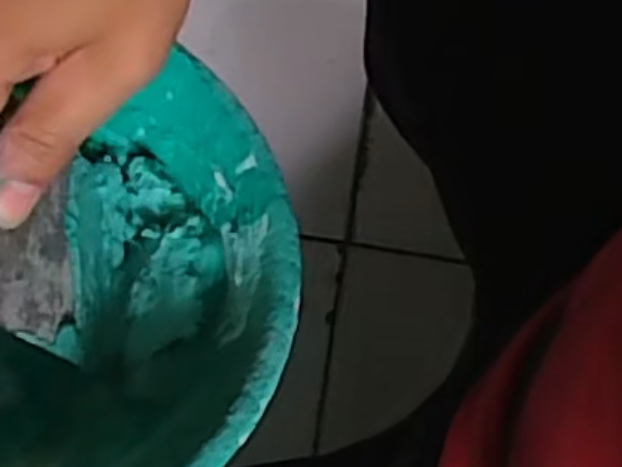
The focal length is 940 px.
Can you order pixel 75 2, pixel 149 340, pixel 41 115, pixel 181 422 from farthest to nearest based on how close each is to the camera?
pixel 149 340 > pixel 181 422 > pixel 41 115 > pixel 75 2

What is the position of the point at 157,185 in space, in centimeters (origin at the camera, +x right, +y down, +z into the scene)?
(-5.7, -1.8, 34.4)

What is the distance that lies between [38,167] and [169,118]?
3.15 inches

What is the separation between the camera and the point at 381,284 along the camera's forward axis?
81.5cm

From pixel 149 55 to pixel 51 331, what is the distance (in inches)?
3.78

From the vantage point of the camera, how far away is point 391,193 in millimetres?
876

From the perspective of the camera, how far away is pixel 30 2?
0.762 ft

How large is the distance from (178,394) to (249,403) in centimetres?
4.1

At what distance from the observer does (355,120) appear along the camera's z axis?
897 millimetres

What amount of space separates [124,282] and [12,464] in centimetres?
7.9

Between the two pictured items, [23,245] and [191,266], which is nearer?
[23,245]

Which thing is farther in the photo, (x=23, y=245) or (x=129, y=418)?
(x=129, y=418)

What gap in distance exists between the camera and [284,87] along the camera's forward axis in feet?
2.944

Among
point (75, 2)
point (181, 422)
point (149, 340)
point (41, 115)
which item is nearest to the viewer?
point (75, 2)

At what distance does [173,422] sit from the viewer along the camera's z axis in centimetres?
30.3

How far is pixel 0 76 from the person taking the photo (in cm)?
23.8

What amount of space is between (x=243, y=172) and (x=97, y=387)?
0.093 m

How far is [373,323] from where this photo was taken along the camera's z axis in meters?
0.806

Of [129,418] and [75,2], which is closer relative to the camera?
[75,2]

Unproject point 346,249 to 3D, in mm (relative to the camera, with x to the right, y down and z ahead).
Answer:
(29, 15, 829)

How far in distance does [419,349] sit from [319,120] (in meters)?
0.235

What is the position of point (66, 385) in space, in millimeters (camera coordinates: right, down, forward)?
(-89, 55, 329)

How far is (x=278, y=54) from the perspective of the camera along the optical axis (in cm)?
90.5
